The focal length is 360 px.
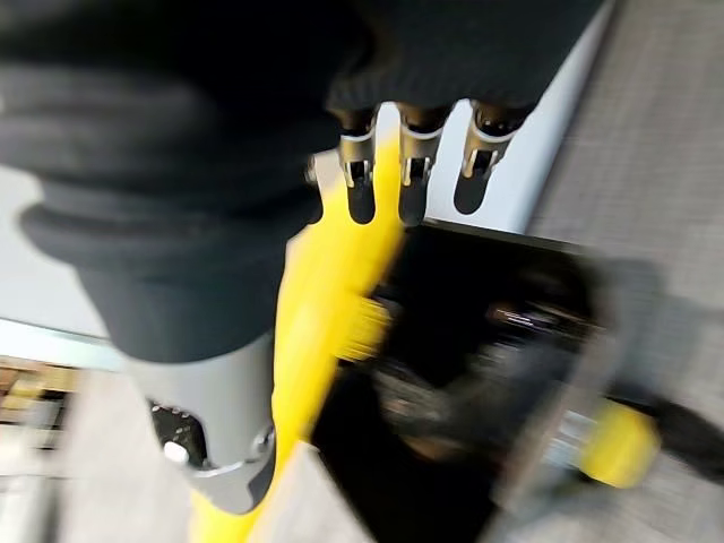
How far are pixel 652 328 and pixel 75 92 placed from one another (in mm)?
720

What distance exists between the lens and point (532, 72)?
0.069 m

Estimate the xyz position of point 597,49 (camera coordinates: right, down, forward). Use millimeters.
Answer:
(527, -503, 746)

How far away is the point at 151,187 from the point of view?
46mm

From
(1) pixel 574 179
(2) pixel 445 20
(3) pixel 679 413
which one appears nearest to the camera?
(2) pixel 445 20

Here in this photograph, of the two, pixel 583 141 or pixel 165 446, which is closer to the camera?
pixel 165 446

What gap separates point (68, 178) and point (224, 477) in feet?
0.199

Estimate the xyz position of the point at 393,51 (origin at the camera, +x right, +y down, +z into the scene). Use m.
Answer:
(0.008, -0.040, 0.060)

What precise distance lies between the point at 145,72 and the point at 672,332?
71.2 centimetres

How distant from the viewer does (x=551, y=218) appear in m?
0.712

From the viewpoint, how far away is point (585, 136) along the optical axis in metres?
0.713

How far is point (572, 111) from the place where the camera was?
0.747 m

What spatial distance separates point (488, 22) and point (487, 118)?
2.05 inches

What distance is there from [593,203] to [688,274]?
19.7cm

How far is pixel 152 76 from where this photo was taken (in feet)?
0.130

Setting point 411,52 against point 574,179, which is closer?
point 411,52

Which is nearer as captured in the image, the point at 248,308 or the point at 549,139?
the point at 248,308

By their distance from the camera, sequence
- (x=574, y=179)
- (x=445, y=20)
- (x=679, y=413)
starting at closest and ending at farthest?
(x=445, y=20) < (x=679, y=413) < (x=574, y=179)

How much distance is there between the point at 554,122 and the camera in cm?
76.4

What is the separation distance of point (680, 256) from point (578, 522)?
1.434ft

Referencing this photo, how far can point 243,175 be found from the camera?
2.00 inches

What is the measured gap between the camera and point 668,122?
61.6 centimetres

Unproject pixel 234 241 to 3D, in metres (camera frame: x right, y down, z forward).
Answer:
(-0.016, -0.007, 0.053)
